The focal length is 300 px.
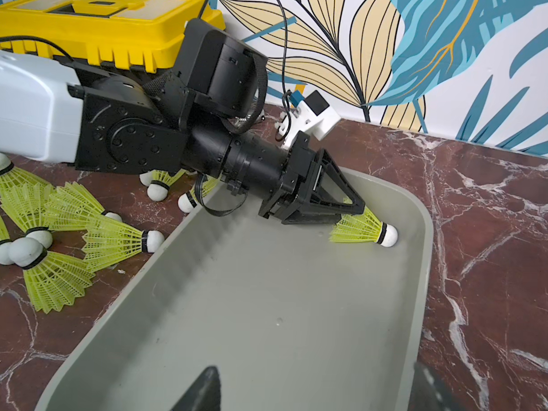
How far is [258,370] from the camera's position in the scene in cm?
29.3

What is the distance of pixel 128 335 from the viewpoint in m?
0.306

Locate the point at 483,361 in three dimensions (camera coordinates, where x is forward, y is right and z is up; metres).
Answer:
(0.266, 0.204, -0.141)

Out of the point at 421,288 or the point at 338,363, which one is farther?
the point at 338,363

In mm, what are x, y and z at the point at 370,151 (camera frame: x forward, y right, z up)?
(496, 165, 86)

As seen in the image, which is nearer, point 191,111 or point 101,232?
point 191,111

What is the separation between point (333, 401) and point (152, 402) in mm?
164

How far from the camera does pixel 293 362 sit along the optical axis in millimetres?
292

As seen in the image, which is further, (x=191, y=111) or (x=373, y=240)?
(x=373, y=240)

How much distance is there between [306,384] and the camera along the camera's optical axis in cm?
27.7

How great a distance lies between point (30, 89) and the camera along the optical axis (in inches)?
8.29

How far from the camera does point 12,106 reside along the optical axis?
0.211 meters

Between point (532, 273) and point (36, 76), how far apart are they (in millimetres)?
484

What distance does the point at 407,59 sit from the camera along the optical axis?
19.04 inches

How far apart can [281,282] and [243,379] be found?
0.328 feet

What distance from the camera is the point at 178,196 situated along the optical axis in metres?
0.479

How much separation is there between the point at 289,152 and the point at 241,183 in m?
0.056
